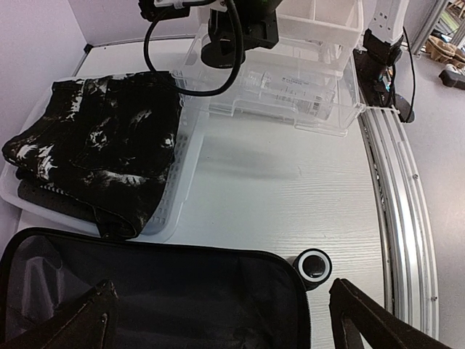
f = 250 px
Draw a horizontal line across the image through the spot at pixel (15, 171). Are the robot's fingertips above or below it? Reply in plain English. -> The robot's fingertips appear below the spot at pixel (15, 171) in the image.
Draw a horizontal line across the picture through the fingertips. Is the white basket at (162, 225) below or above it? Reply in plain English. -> In the picture, the white basket at (162, 225) is above the fingertips.
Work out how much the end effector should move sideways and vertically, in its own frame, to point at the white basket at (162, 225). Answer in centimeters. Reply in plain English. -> In the tool frame, pointing the fingers straight at the white basket at (162, 225) calls for a shift of 7.4 centimetres to the left and 9.2 centimetres down.
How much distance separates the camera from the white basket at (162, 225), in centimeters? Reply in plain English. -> From the viewpoint of this photo, the white basket at (162, 225) is 28.2 centimetres away.
